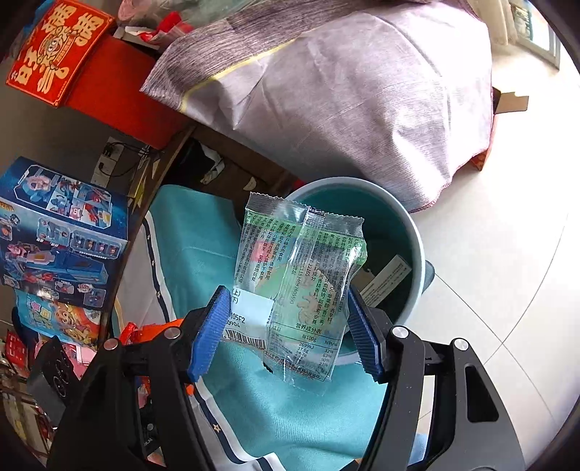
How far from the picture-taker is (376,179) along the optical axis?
242mm

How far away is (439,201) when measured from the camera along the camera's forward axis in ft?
1.798

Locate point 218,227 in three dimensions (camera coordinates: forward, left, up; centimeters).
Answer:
(48.9, 15.6, 1.3)

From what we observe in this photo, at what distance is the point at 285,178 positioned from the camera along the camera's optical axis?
72.7 cm

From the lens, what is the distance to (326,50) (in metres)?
0.255

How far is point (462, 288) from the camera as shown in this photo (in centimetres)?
45.2

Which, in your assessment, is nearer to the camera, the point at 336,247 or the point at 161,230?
the point at 336,247

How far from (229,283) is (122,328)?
1.676ft

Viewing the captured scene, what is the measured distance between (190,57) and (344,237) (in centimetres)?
39.6

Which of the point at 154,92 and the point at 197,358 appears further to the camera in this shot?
the point at 154,92

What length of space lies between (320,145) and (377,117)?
0.282 feet

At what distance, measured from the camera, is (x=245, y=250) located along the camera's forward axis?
0.447 ft

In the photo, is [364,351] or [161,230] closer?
[364,351]

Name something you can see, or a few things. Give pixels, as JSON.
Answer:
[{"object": "red wrapper", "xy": [144, 332]}, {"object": "clear green-printed snack wrapper", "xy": [297, 268]}]

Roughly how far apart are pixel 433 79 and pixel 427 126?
71mm

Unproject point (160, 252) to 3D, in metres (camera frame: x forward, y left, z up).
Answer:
(0.408, 0.263, -0.040)

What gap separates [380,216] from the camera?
0.951ft

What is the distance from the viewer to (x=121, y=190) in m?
0.708
